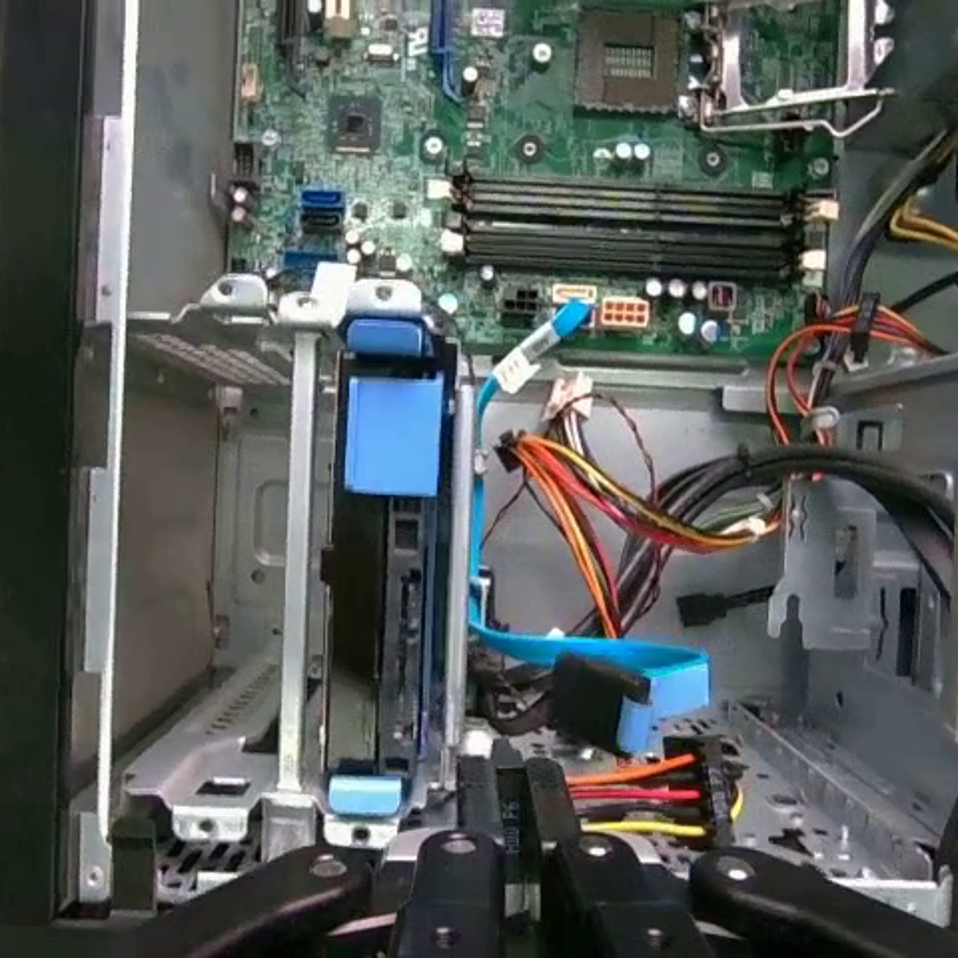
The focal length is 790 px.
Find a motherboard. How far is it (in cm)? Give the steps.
Pixel: (507, 154)
Endpoints: (237, 164), (831, 185)
Apparent size = √((831 − 237)² + (185 − 164)²) = 594 px
True size ≈ 24.1 cm
Distance = focal length × true size / apparent size = 790 × 24.1 / 594 = 32.1 cm
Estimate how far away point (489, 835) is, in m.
0.118
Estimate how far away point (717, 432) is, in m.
0.336
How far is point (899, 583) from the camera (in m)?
0.328
